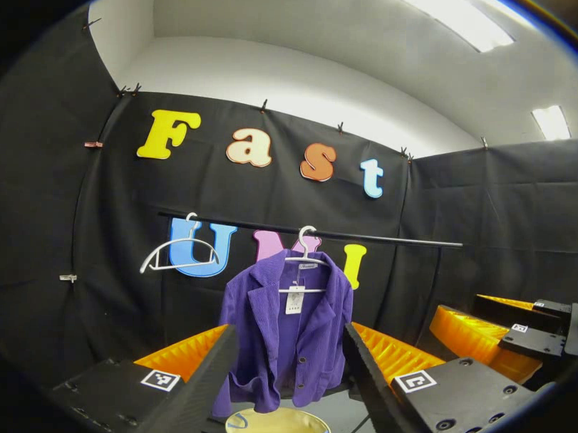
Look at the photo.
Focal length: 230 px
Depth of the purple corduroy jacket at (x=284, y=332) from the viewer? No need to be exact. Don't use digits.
Fifty-seven centimetres
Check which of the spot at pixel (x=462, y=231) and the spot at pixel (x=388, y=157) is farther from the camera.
The spot at pixel (x=388, y=157)
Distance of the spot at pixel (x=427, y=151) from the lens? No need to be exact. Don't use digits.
One hundred sixty-six centimetres
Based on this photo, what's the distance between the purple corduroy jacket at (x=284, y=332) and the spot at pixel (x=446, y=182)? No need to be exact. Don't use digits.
One hundred twenty-one centimetres
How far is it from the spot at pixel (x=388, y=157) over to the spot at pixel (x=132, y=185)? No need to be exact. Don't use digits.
One hundred forty-four centimetres
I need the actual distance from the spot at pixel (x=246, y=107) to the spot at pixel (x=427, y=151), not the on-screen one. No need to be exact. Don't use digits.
One hundred fifty-six centimetres
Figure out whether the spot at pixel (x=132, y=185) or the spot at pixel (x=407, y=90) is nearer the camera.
The spot at pixel (x=132, y=185)
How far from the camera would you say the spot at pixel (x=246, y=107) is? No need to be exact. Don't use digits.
One hundred six centimetres
